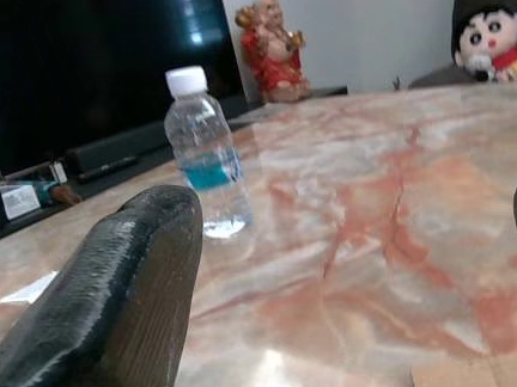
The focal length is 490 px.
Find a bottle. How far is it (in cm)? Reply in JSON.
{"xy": [199, 134], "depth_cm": 38.6}
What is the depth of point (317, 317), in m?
0.284
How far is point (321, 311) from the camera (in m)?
0.290
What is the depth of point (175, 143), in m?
0.393
